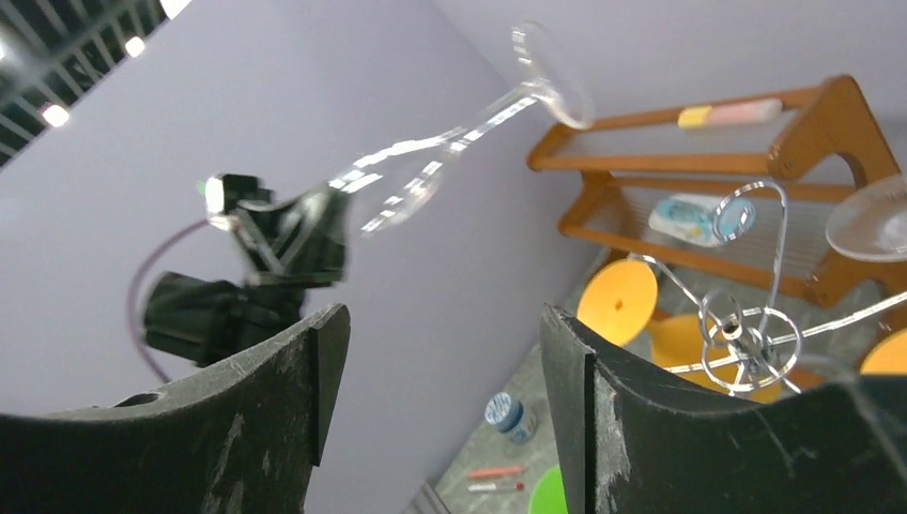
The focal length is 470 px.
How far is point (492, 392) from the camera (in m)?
0.969
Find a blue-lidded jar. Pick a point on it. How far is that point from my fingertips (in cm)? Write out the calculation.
Where the fingertips would meet: pixel (443, 313), depth: about 14.9 cm
Blue-lidded jar: pixel (508, 417), depth: about 79.9 cm
Forward = object depth - fingertip depth = 79.9 - 14.9 = 65.0 cm
Right of the fingertips: about 8.6 cm
Down from the fingertips: about 26.1 cm
Distance = sqrt(forward^2 + right^2 + down^2) = sqrt(65.0^2 + 8.6^2 + 26.1^2) = 70.6 cm
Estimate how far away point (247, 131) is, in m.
0.762
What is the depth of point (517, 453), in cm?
80.8
